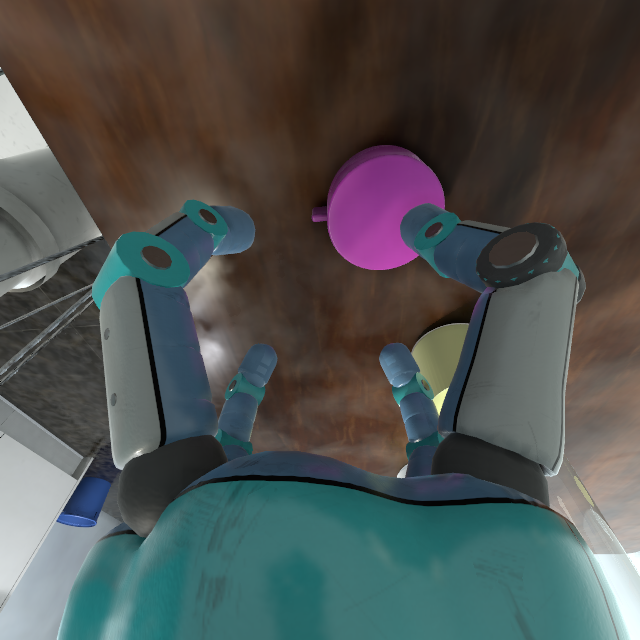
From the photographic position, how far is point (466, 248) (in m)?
0.069

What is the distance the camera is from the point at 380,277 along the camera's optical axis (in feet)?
0.573

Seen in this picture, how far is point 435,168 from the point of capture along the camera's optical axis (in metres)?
0.136

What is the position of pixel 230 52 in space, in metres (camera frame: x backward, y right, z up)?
(-0.111, -0.034, 0.102)

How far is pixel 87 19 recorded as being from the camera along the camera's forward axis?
106 mm

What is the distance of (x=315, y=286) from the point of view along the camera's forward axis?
180 millimetres

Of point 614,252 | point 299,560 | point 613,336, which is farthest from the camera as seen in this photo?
point 613,336

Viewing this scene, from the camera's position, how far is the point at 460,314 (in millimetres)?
192

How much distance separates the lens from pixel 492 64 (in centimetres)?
11.2

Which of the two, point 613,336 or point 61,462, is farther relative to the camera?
point 61,462

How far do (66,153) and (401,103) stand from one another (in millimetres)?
152

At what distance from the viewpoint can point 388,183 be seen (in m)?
0.121

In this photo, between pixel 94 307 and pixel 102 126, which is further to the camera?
pixel 94 307

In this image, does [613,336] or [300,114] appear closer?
[300,114]

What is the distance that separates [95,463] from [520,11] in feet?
9.282

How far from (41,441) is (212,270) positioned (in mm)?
2379

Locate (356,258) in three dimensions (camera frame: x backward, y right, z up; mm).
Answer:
(-144, 18, 30)

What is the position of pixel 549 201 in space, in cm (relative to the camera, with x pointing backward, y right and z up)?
(-14.5, 11.4, 5.9)

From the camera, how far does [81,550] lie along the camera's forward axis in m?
2.515

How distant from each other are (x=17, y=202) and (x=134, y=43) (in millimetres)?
451

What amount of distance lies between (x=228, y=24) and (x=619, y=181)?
183mm

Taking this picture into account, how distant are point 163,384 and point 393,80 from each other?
0.137 meters

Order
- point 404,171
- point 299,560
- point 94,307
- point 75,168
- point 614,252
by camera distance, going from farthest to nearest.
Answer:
point 94,307
point 614,252
point 75,168
point 404,171
point 299,560
